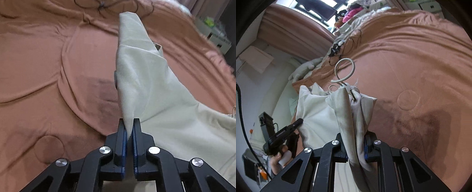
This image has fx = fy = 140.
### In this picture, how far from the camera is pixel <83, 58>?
That's 376 millimeters.

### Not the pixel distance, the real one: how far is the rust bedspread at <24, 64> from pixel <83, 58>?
Just about 168 millimeters.

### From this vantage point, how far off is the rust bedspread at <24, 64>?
The rust bedspread at <24, 64> sits about 307 millimeters away.

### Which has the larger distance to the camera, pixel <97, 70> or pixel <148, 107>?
Looks like pixel <97, 70>.

